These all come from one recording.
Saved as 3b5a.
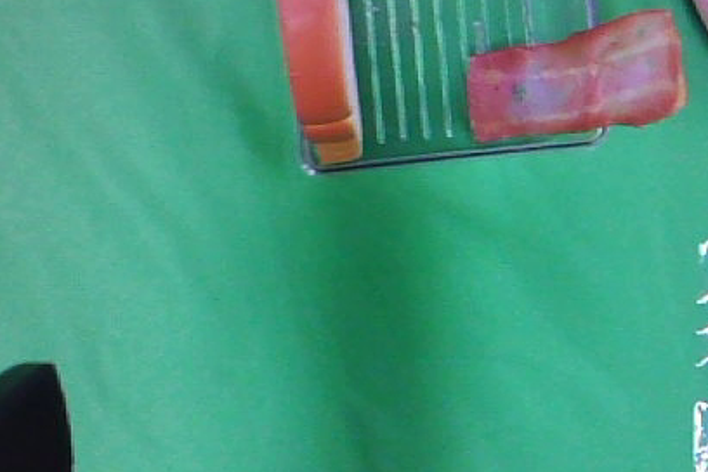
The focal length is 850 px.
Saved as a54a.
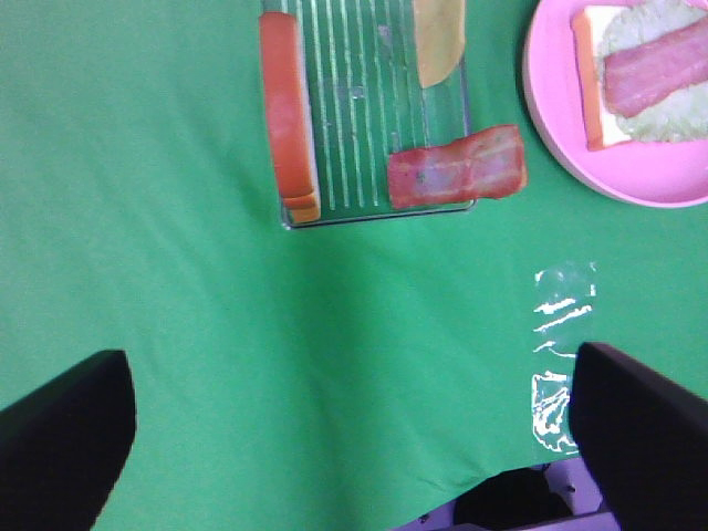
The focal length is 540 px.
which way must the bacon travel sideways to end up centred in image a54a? left
